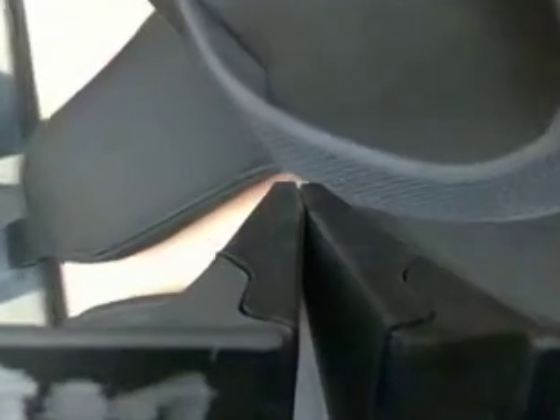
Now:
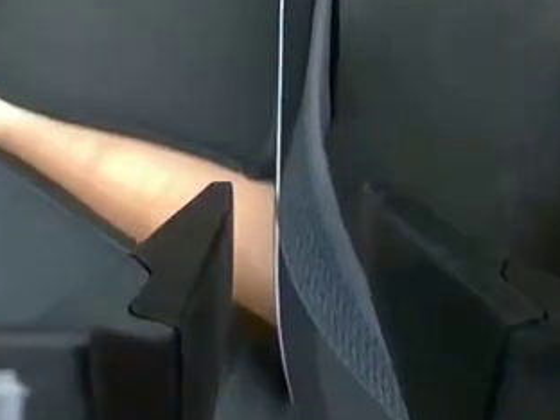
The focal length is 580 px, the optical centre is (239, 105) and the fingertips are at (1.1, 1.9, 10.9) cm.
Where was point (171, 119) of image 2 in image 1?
[213, 172]
